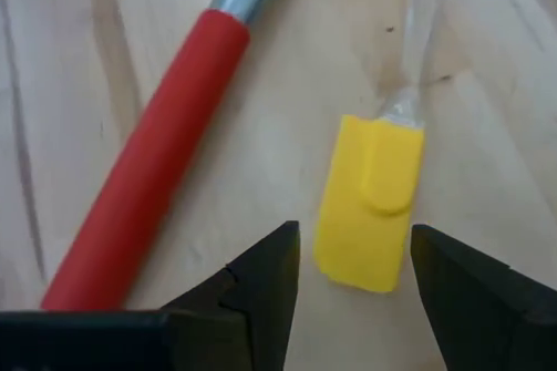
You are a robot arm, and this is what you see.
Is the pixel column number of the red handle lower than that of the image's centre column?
yes
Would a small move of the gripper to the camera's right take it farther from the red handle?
yes
